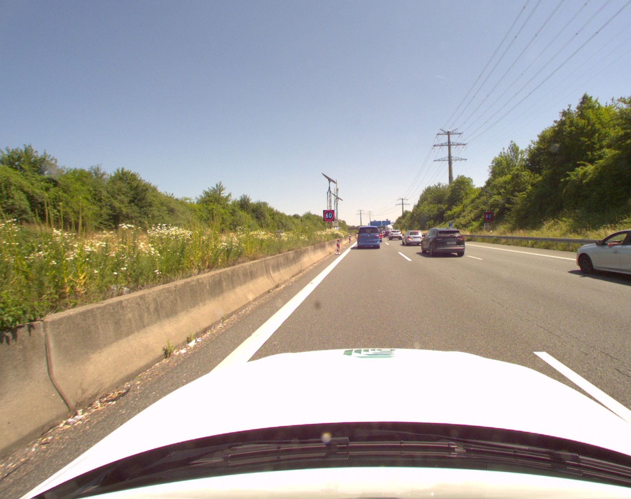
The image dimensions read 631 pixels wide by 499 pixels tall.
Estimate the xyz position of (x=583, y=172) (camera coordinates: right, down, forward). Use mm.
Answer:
(23909, -6668, 24587)

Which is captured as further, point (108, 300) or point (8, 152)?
point (8, 152)

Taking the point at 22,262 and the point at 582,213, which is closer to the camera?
the point at 22,262

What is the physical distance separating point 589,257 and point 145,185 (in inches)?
1855

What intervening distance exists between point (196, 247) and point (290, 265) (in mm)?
5067

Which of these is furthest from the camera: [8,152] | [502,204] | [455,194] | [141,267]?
[455,194]

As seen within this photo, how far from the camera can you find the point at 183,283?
5105 mm

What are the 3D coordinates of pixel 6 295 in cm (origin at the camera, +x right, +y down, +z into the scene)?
(-252, 36, 314)

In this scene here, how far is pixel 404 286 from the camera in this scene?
27.2 feet

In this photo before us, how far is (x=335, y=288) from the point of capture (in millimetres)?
8561

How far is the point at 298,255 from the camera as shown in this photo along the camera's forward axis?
12.6m

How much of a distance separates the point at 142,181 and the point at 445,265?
138 feet

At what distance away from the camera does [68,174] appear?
3577 centimetres

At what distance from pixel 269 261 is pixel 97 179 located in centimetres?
3658

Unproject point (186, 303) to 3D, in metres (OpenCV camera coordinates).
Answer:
(-1.82, 0.76, 5.12)

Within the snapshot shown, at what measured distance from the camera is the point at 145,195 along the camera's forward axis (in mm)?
43552

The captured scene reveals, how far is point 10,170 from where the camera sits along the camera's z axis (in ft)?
100

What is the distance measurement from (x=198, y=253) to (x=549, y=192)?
1346 inches

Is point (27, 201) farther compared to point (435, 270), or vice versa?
point (27, 201)

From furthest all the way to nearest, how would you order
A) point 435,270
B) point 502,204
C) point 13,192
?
point 502,204 > point 13,192 > point 435,270

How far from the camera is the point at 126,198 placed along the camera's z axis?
136ft

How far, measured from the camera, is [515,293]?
265 inches

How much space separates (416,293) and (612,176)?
86.7 feet
